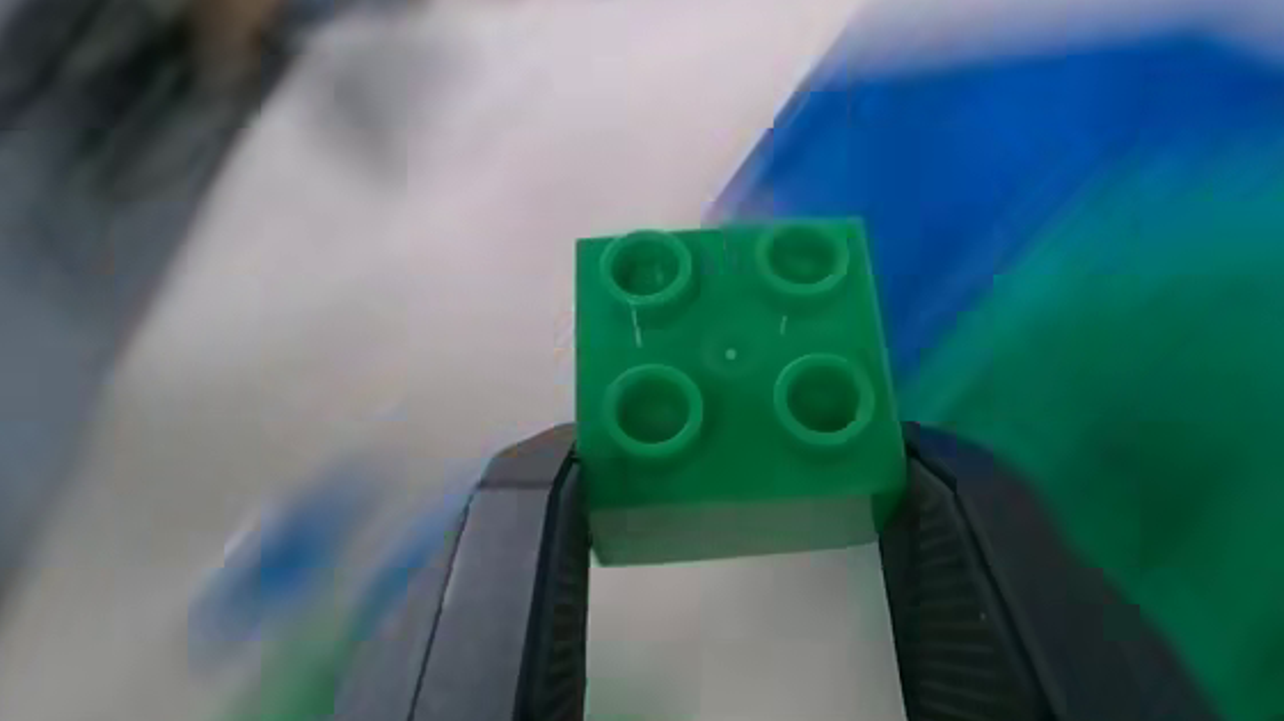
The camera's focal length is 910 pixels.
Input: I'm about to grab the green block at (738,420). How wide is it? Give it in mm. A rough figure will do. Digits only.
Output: 31
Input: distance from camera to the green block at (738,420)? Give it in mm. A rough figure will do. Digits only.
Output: 89
